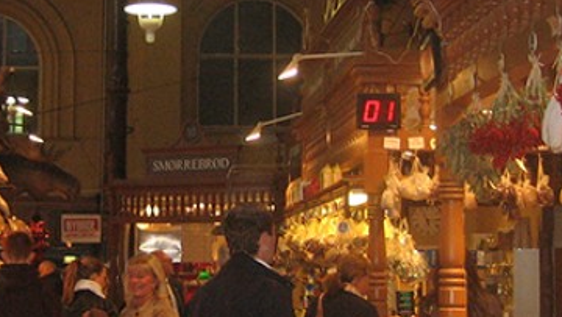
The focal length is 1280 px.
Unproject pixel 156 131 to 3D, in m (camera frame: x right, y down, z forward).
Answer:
(-2.09, -0.45, 21.48)

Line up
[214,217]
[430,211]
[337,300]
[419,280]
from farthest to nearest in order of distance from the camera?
[214,217]
[430,211]
[419,280]
[337,300]

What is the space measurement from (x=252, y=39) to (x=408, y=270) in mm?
12529

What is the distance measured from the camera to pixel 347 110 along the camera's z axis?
466 inches

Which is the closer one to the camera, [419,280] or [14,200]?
[419,280]

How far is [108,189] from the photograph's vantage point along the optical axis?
2074 cm

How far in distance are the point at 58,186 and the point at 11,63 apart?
11.7 ft

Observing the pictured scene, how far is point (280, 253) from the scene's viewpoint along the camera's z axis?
14.8 meters

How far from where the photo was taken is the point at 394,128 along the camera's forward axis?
992 centimetres

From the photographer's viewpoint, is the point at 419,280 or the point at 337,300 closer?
the point at 337,300

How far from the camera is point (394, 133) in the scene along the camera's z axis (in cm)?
1046

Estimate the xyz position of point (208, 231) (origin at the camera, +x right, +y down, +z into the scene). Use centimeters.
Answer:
(-114, 115, 2006)

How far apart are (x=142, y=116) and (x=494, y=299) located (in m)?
12.3

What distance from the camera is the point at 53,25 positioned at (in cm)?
2173

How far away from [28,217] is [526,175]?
45.1ft

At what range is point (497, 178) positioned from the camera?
7.15 m

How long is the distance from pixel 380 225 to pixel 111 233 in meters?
10.5

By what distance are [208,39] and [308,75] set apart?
7.39 metres

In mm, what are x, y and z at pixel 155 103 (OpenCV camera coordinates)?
(-2110, -922, 21475)

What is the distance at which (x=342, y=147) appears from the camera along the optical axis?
1216cm

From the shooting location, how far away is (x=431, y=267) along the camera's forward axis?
1290 centimetres

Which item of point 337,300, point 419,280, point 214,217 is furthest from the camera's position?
point 214,217

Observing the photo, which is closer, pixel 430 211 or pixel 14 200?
pixel 430 211
